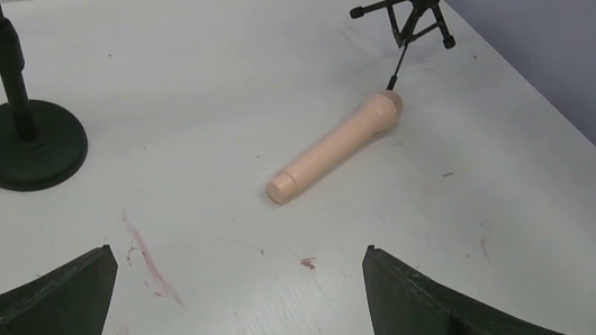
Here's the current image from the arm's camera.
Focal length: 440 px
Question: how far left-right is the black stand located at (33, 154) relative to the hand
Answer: left by 21.3 cm

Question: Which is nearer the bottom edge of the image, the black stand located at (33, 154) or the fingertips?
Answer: the fingertips

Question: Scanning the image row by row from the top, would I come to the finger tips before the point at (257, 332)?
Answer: yes

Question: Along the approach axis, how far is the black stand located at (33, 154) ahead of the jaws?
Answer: 23.2 cm

